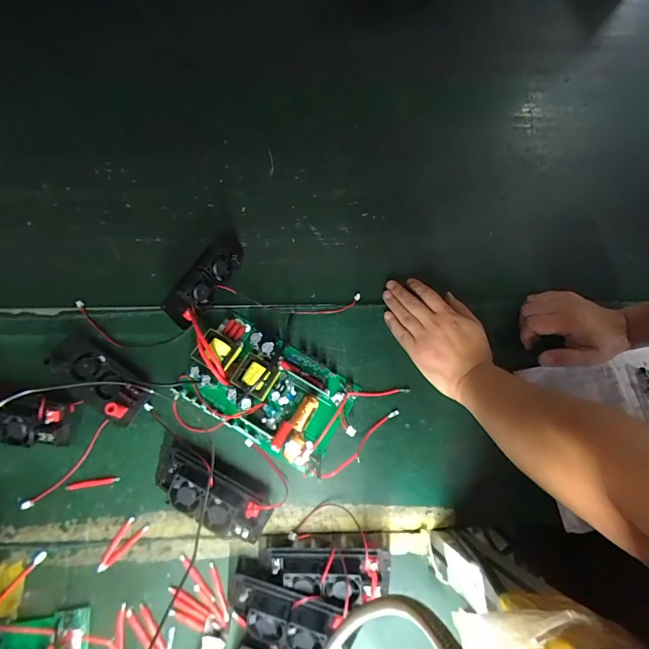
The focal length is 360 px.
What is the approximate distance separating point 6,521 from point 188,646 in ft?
0.879

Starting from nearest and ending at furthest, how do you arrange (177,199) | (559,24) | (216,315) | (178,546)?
(178,546) → (216,315) → (177,199) → (559,24)

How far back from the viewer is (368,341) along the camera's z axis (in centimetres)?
50.7

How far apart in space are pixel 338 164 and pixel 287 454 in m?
0.922

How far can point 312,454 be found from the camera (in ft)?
1.478

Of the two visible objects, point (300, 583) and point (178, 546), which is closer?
point (300, 583)

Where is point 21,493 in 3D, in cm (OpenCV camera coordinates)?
(-37.8, 21.0, 44.4)

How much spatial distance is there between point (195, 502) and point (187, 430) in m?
0.092

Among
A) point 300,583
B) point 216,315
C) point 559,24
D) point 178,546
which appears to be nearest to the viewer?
point 300,583

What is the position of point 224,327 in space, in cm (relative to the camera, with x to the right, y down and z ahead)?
(-13.8, 0.5, 49.0)

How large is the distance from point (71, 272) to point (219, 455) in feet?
1.195

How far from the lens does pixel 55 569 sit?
417mm

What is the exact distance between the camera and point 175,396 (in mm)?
468

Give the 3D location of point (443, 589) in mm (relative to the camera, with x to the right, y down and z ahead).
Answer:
(133, 296, 398)

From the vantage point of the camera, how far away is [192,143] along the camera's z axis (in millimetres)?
580

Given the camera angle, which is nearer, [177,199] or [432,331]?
[432,331]

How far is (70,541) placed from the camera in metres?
0.426

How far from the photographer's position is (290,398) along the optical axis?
0.472 metres

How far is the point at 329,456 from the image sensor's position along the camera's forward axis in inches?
17.90

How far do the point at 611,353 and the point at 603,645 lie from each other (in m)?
0.380

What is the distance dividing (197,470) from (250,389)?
0.367 feet

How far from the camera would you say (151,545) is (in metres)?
0.425

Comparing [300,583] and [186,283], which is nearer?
[300,583]
